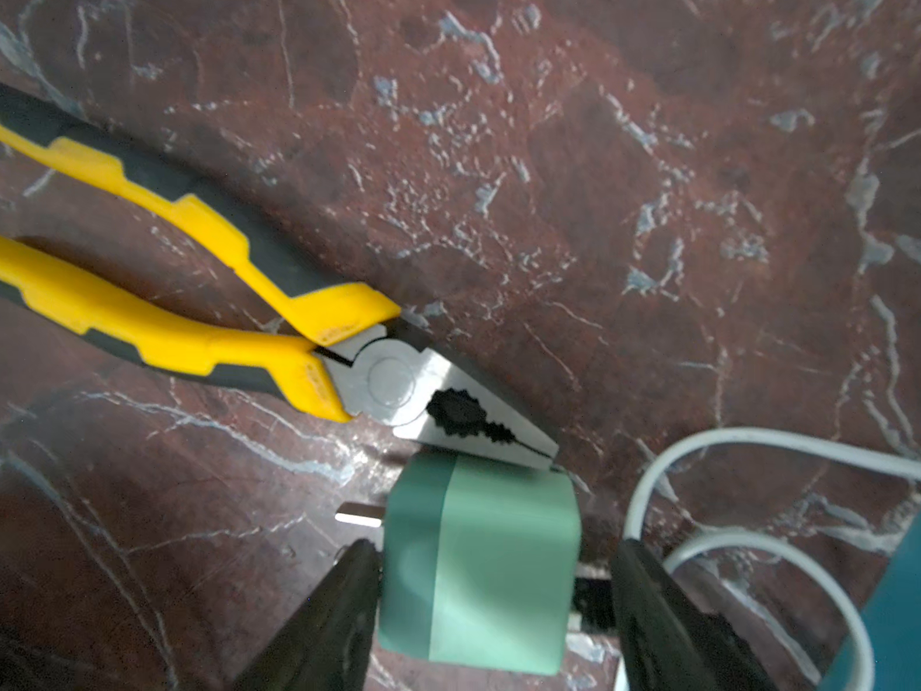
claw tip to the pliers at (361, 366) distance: 5.5 cm.
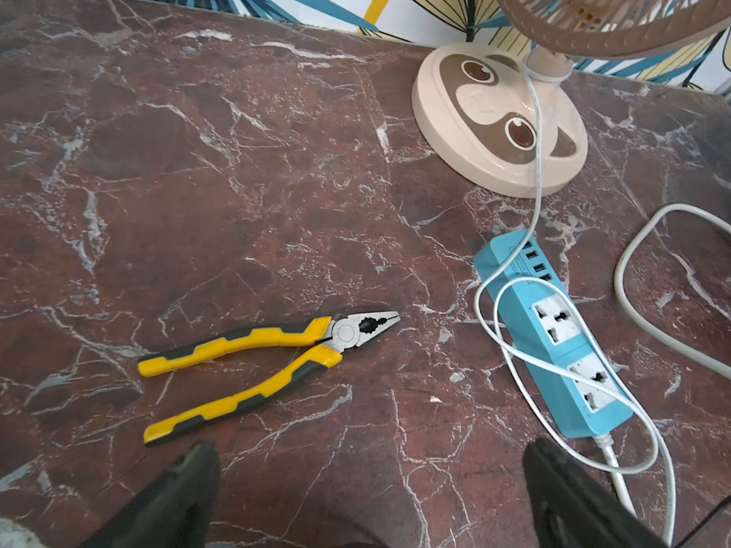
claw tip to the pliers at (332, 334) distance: 15.4 cm.
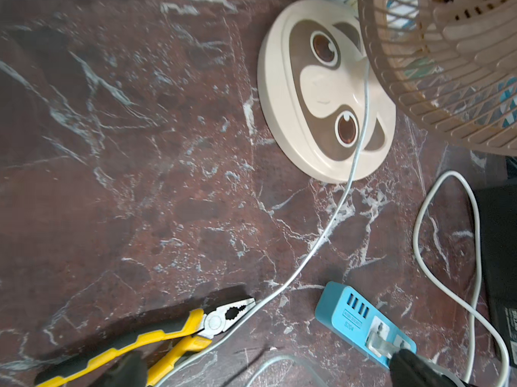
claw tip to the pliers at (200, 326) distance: 16.0 cm.
